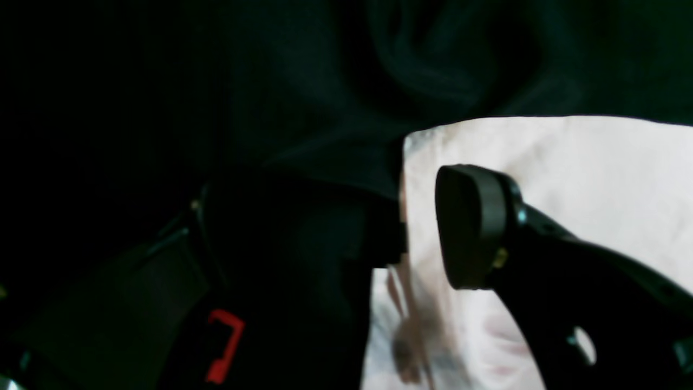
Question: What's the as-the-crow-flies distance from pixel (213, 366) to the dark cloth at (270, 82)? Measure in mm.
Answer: 231 mm

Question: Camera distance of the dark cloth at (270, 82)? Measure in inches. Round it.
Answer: 9 in

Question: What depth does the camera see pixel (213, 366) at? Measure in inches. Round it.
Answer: 9 in

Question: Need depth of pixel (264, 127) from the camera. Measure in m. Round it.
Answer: 0.22 m

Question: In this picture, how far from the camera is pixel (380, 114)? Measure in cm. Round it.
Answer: 21 cm

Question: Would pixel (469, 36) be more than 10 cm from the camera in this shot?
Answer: Yes

